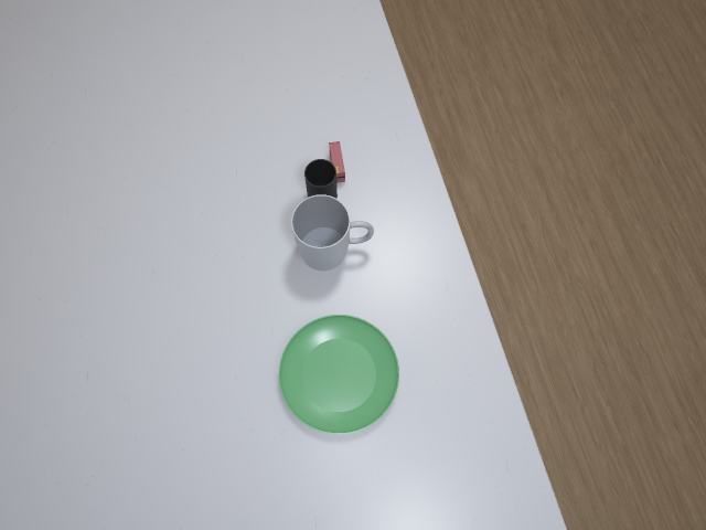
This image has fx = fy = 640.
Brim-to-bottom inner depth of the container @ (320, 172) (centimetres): 7.9 cm
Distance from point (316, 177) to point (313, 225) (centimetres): 8.6 cm
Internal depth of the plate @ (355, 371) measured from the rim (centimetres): 1.6 cm
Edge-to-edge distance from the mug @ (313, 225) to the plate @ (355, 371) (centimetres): 8.0 cm
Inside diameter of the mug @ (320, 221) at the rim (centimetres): 8.6 cm
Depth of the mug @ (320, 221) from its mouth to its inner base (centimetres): 11.0 cm
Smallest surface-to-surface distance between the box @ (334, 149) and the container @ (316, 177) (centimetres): 0.6 cm
